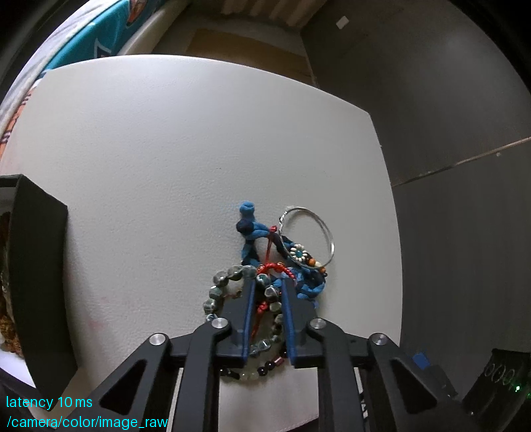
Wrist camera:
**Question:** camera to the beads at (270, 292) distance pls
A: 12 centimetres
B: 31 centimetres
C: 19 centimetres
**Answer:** A

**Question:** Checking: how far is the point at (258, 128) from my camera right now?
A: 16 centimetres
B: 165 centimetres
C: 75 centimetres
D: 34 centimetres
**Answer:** A

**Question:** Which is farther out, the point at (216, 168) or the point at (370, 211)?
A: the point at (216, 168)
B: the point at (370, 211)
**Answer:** B

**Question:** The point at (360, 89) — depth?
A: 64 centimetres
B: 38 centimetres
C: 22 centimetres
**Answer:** A

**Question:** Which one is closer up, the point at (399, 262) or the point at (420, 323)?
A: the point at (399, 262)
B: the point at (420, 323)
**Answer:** A

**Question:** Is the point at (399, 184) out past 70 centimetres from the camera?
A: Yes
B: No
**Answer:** B

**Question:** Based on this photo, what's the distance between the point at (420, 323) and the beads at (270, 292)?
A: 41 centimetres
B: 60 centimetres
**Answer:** B

